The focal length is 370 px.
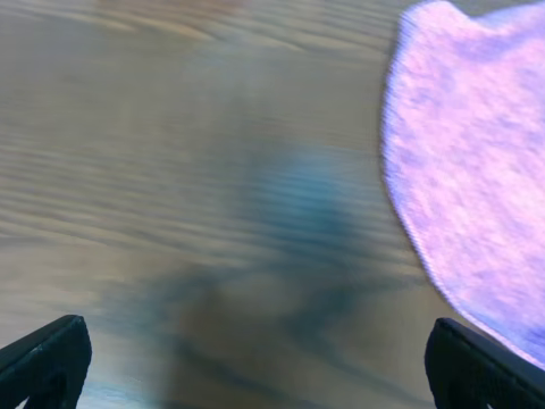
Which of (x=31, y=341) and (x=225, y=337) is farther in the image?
(x=225, y=337)

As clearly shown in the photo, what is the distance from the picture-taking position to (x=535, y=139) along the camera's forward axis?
28.6 cm

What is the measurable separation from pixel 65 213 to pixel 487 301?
25.8cm

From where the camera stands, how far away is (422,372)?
0.201 meters

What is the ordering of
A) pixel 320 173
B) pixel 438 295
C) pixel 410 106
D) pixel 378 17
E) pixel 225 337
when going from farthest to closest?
pixel 378 17, pixel 410 106, pixel 320 173, pixel 438 295, pixel 225 337

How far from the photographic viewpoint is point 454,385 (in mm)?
84

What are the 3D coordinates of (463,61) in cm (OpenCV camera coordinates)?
(15.9, -11.9, 31.4)

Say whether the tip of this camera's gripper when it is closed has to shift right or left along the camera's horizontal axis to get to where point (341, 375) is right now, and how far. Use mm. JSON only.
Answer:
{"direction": "right", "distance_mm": 42}

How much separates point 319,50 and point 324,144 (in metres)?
0.094

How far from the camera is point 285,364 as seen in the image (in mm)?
194

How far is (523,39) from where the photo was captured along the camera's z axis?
0.335 meters

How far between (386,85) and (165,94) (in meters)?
0.171

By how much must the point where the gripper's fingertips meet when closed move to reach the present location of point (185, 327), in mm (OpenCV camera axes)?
(-41, 32, 100)

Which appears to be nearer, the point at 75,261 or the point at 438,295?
the point at 75,261

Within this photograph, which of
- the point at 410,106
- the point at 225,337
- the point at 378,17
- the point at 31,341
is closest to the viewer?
the point at 31,341

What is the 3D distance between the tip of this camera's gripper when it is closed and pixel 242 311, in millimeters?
111

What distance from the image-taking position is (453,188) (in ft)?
0.847

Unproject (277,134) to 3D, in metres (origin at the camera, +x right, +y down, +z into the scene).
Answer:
(0.003, -0.049, 0.259)

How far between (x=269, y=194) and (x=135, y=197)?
0.274 feet

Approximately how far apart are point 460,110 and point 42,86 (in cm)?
31.0

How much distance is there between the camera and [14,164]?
223 millimetres

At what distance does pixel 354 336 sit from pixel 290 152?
12.3 cm

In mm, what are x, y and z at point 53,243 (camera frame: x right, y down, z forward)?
(-125, 22, 204)

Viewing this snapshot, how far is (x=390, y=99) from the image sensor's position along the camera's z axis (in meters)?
0.288

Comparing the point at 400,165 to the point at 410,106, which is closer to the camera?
the point at 400,165

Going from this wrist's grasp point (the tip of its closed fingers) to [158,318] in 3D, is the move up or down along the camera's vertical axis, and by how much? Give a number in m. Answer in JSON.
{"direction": "down", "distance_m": 0.027}

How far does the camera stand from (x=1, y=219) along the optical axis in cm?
20.6
